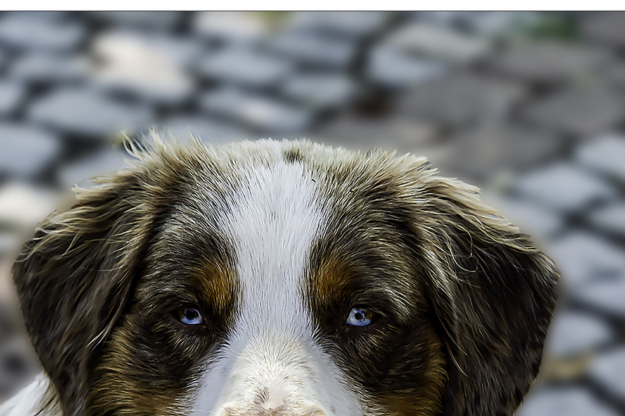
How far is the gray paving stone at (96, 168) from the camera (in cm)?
307.0
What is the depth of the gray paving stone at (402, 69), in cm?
313.1
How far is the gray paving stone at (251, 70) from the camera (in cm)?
312.1
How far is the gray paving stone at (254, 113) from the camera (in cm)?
311.7
